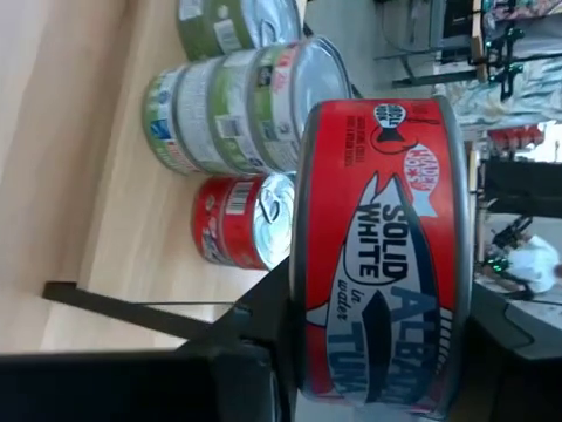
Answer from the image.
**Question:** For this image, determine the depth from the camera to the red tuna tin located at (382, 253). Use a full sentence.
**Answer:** The estimated depth of the red tuna tin located at (382, 253) from the camera is 6.8 cm.

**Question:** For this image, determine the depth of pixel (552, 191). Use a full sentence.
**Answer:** The estimated depth of pixel (552, 191) from the camera is 287.4 cm.

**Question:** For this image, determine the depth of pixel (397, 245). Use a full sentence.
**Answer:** The estimated depth of pixel (397, 245) from the camera is 6.8 cm.

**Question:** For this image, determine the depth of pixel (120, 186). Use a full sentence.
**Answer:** The estimated depth of pixel (120, 186) from the camera is 26.6 cm.

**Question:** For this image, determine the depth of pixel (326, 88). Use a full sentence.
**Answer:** The estimated depth of pixel (326, 88) from the camera is 23.7 cm.

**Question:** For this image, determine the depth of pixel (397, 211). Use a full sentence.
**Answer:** The estimated depth of pixel (397, 211) from the camera is 6.9 cm.

